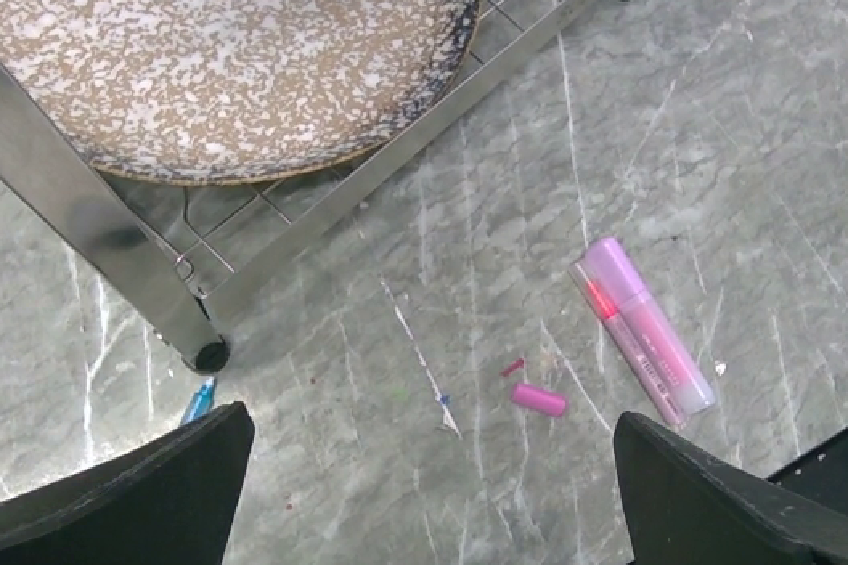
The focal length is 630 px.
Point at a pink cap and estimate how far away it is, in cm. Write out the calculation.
Position in the image: (538, 398)
Edge pixels: (513, 391), (565, 408)
Size in the image = √((565 - 513)² + (408 - 391)²) = 55 px
Actual size ≈ 3.1 cm
Depth = focal length × actual size / size in the image = 630 × 3.1 / 55 = 35.5 cm
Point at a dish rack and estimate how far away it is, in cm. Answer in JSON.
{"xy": [82, 199], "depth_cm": 17.8}
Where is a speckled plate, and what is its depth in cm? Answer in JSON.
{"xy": [220, 56], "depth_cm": 32.5}
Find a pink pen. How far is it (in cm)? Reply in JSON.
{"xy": [648, 333], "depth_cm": 37.5}
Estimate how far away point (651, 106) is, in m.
0.434
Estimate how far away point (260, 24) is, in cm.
33.5
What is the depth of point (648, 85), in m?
0.438
